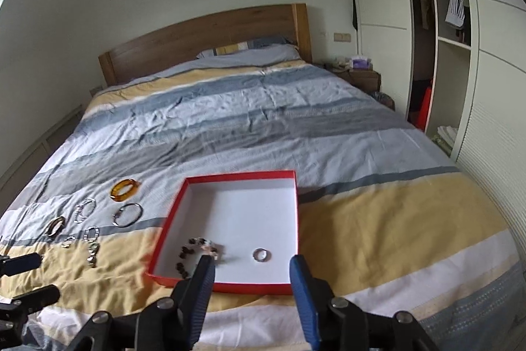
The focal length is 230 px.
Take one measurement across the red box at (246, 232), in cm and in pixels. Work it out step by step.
Physical size ≈ 21.5 cm
Edges: (161, 232), (298, 232)
Size in pixels = 298 − 161 = 137 px
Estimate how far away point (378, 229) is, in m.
0.299
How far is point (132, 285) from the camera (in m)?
0.297
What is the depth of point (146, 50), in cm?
144.3
